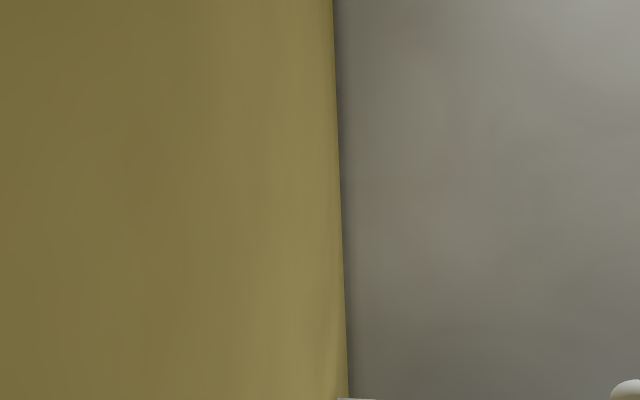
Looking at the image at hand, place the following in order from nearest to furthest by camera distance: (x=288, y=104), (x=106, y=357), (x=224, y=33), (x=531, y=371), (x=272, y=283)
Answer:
1. (x=106, y=357)
2. (x=224, y=33)
3. (x=272, y=283)
4. (x=288, y=104)
5. (x=531, y=371)

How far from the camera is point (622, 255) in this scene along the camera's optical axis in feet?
2.958

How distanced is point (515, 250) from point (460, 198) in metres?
0.176

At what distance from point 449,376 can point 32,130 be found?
107.8cm

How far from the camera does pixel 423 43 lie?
897 mm

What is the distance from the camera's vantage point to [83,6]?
133 millimetres

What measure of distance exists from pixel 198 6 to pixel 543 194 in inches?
35.36

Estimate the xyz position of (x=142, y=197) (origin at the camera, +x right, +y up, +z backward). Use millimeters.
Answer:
(-72, 1, -164)

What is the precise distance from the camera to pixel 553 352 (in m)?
0.955

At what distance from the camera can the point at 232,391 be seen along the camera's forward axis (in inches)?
10.00

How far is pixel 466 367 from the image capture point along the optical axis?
991 mm

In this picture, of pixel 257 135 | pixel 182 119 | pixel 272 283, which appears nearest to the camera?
pixel 182 119

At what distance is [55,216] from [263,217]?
214mm

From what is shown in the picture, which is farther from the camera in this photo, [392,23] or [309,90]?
[392,23]

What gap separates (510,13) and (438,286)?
0.632 meters

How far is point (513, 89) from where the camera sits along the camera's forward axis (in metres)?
0.884

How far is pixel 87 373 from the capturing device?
13.1 cm

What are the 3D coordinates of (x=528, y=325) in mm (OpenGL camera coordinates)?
(495, -298, -954)

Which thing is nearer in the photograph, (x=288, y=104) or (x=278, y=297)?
(x=278, y=297)

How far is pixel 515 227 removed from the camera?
926mm

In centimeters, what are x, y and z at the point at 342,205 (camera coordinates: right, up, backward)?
(5.5, -1.3, -97.7)

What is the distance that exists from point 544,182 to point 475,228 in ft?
0.591

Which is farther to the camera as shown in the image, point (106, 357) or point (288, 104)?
point (288, 104)
